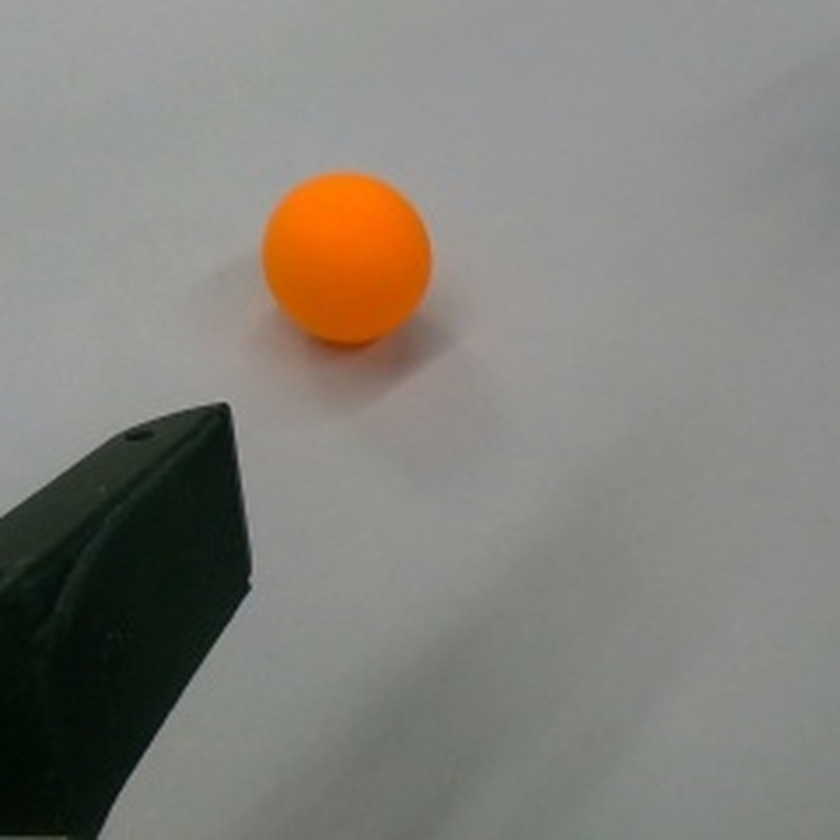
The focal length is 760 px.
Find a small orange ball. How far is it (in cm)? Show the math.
Pixel: (344, 257)
Edges: (287, 196), (408, 317)
Apparent size = √((408 - 287)² + (317 - 196)²) = 171 px
Physical size ≈ 3.9 cm
Distance = focal length × physical size / apparent size = 760 × 3.9 / 171 = 17.3 cm
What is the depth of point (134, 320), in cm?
19.0
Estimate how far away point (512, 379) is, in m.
0.20
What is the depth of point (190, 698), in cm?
14.0
